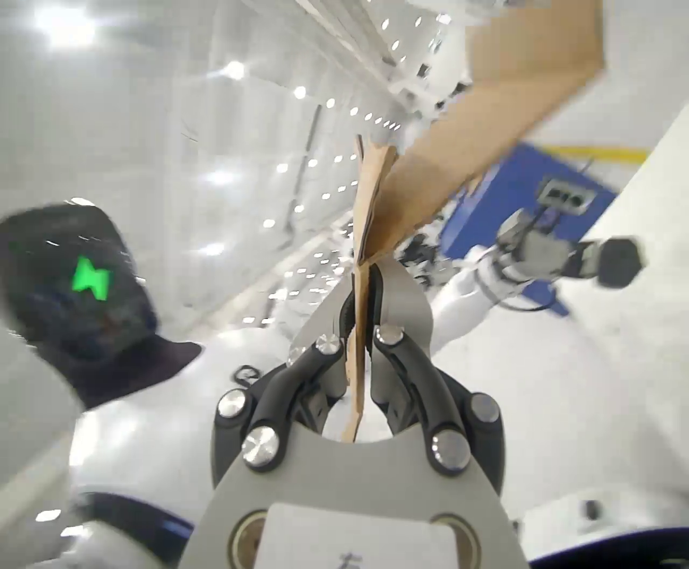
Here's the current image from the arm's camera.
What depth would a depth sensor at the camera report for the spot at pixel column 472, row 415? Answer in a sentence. From where the picture was taken, the spot at pixel column 472, row 415 is about 6.7cm away.
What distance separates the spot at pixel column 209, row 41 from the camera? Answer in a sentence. The estimated depth of the spot at pixel column 209, row 41 from the camera is 305.2cm.
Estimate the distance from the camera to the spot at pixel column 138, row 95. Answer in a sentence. Judging by eye, the spot at pixel column 138, row 95 is 269.5cm from the camera.
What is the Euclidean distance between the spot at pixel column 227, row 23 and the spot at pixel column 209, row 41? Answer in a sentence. Between the spot at pixel column 227, row 23 and the spot at pixel column 209, row 41, the distance is 37.1cm.
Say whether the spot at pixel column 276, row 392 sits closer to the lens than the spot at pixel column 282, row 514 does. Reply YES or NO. NO.
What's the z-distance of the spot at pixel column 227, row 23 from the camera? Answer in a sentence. Along the camera's viewing axis, the spot at pixel column 227, row 23 is 312.9cm out.
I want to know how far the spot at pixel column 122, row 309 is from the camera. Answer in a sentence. From the lens, the spot at pixel column 122, row 309 is about 31.8cm away.
